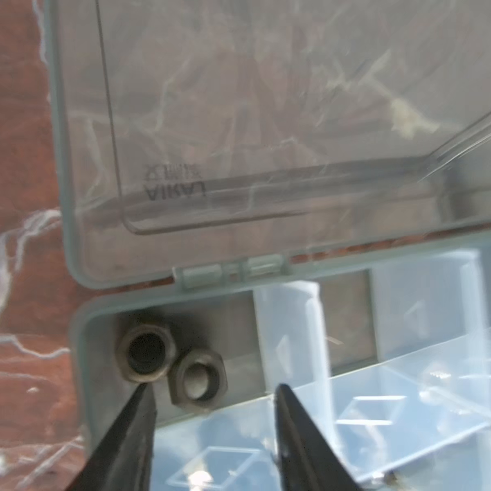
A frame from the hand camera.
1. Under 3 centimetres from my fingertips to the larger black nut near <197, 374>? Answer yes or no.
no
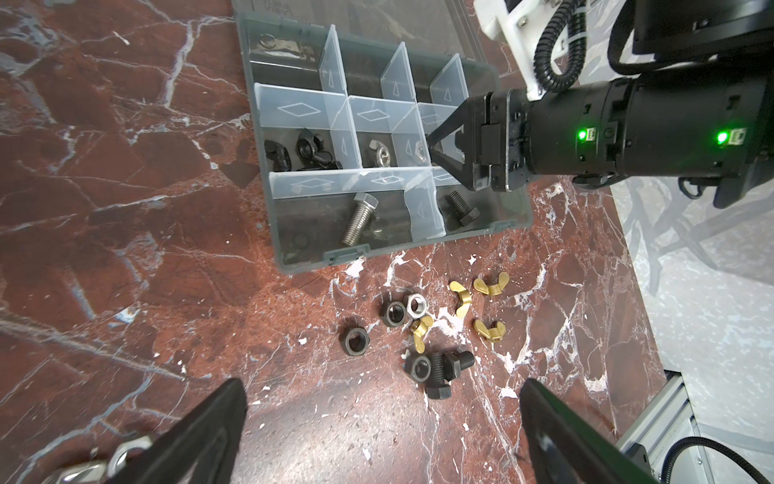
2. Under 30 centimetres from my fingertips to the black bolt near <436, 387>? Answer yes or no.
yes
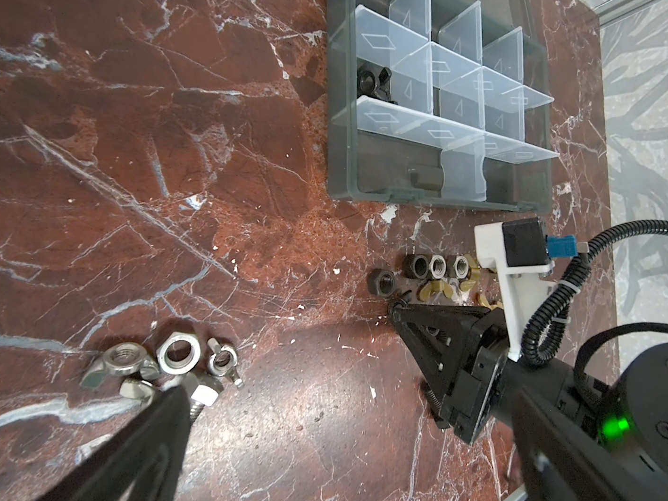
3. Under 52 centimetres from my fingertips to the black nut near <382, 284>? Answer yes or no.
yes
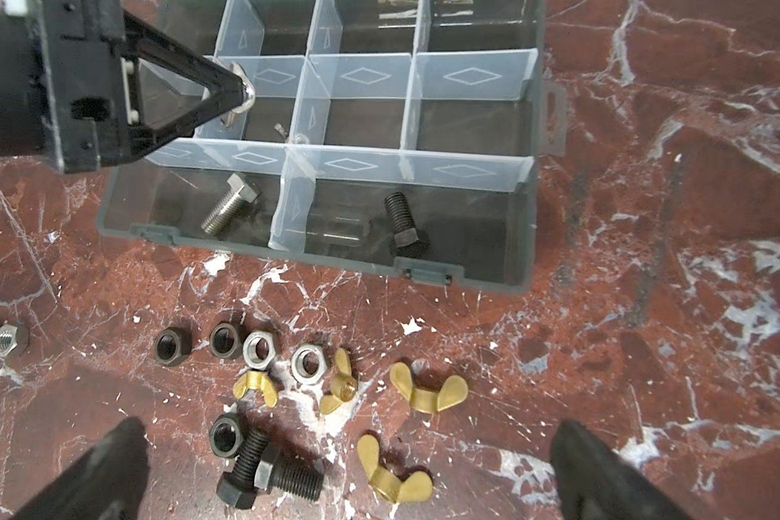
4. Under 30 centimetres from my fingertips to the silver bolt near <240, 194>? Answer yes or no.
yes
